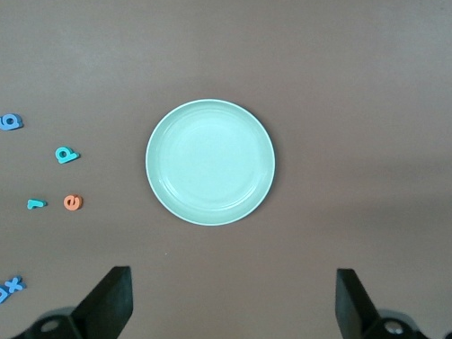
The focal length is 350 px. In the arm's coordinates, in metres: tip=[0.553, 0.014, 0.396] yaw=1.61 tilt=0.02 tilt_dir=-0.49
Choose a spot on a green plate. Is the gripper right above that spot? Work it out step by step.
Green plate: pixel (210, 164)
Where the gripper would land: (252, 155)
Gap right in the image ~ -0.068 m
Gap up in the image ~ -0.014 m
Image right, in the arm's axes = (cos(yaw), sin(yaw)) = (cos(1.61), sin(1.61)) = (-0.039, 0.999)
Image up, in the arm's axes = (-sin(yaw), cos(yaw)) = (-0.999, -0.039)
Move = gap right * image right + gap up * image up = -0.068 * (-0.039, 0.999) + (-0.014) * (-0.999, -0.039) = (0.017, -0.067) m
Target = tip + move = (0.553, 0.014) + (0.017, -0.067) = (0.570, -0.053) m
Length of the move = sqrt(0.017**2 + (-0.067)**2) = 0.069 m
Lined up (within 0.02 m)? 0.069 >= 0.02, so no
